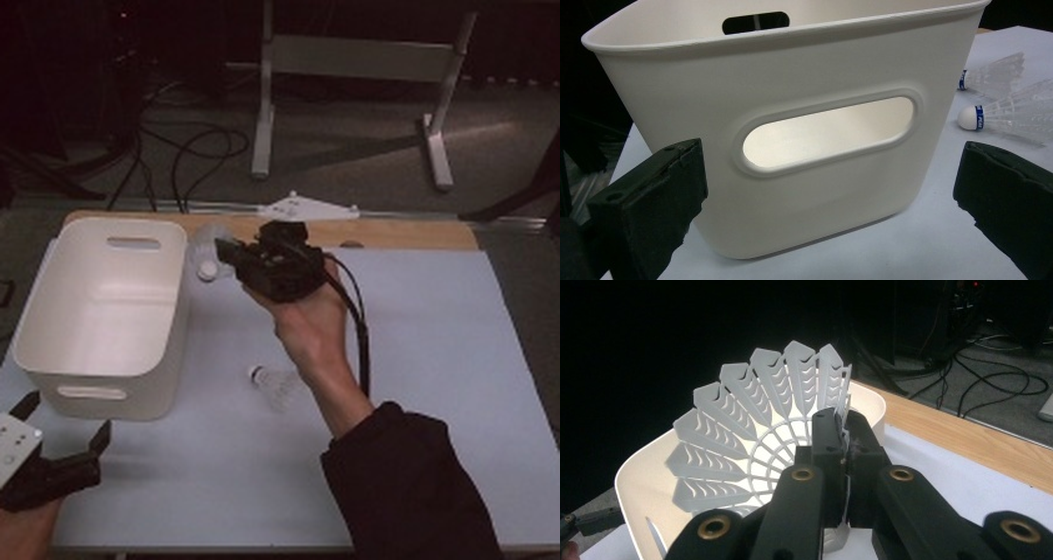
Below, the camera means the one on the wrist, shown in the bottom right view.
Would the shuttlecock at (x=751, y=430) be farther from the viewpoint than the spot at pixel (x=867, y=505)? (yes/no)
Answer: Yes
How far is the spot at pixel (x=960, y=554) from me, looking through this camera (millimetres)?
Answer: 49
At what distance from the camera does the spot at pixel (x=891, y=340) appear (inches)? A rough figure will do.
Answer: 58
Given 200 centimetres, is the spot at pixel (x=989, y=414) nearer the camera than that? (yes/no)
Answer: Yes
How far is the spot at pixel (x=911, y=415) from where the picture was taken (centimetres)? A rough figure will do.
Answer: 50
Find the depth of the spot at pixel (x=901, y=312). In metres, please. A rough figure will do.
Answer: 1.39
